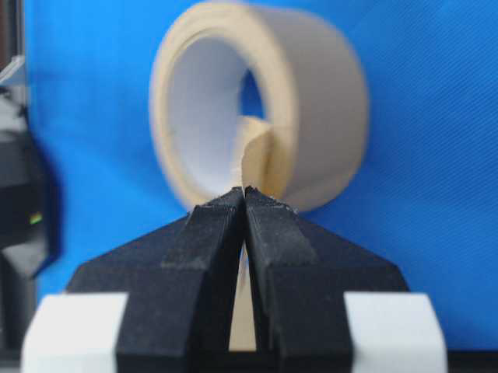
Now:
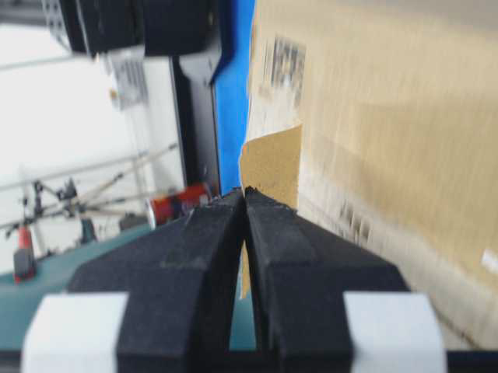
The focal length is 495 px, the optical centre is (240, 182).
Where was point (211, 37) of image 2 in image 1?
[35, 237]
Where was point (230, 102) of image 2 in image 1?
hidden
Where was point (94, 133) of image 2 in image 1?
out of view
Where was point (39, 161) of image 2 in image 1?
out of view
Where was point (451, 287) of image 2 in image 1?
out of view
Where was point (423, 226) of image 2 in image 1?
out of view
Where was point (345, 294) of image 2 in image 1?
on the gripper
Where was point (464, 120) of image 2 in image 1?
out of view
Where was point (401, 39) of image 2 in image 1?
out of view
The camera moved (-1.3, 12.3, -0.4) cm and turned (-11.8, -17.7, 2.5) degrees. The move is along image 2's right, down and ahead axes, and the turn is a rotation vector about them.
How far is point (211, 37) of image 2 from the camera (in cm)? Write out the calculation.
In image 1: (35, 237)
Lens distortion: small
Without the rotation = (35, 237) rotated by (11.8, 17.7, -2.5) degrees = (199, 139)
Shift in y = 139 - 37 = 102 px
Pixels from centre = 139 - 182 = -43 px
Depth = (focal length * move down - pixels from centre * move ahead) / shift = (495 * 12.3 - (-43) * (-0.4)) / 102 = (6088.5 - 17.2) / 102 = 6071.3 / 102 = 59.5 cm
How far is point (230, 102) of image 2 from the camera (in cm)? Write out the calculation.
In image 1: hidden, so can't triangulate
Depth by eye ~ 64.1 cm
